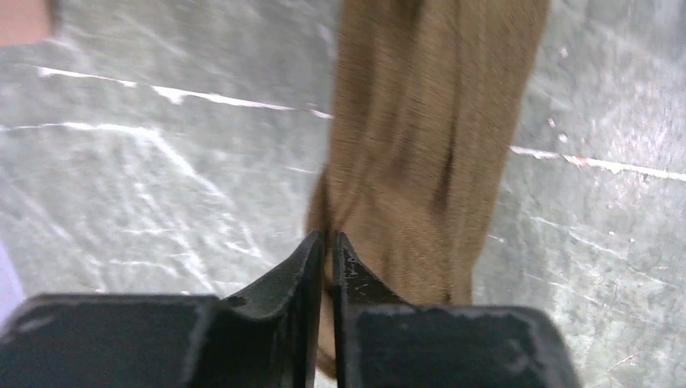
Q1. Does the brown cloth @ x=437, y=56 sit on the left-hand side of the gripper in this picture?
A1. No

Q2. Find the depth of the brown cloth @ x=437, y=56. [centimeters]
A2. 15.5cm

